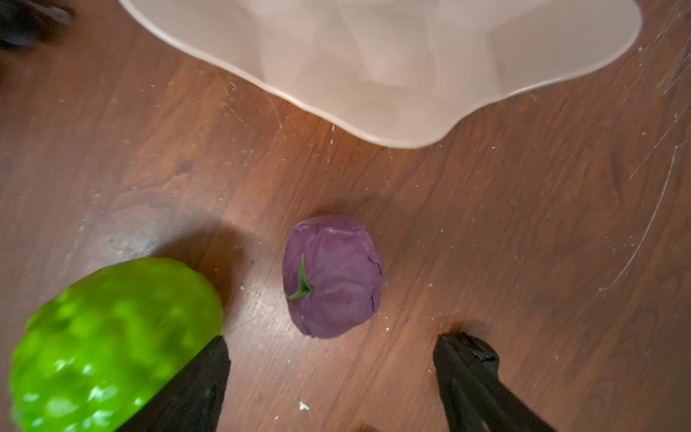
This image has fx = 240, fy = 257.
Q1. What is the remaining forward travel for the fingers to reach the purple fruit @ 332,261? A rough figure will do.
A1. About 3 centimeters, forward only.

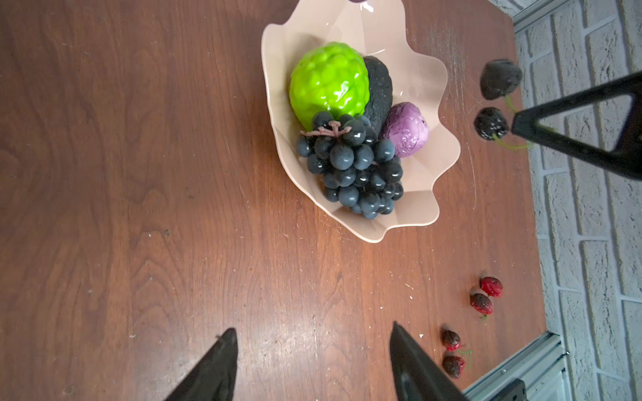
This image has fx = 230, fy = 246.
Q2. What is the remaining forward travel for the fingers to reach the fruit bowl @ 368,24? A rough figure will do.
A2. About 27 centimeters, forward only.

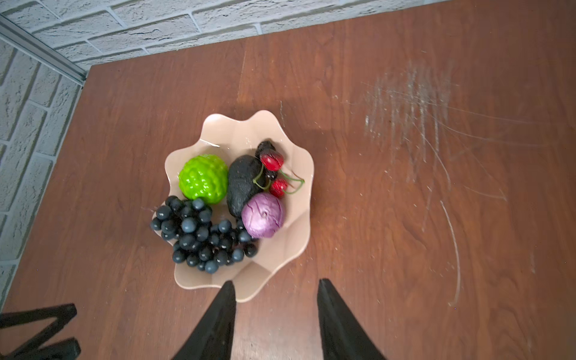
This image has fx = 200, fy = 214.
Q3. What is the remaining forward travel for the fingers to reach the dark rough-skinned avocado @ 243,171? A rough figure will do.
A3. About 20 centimeters, forward only.

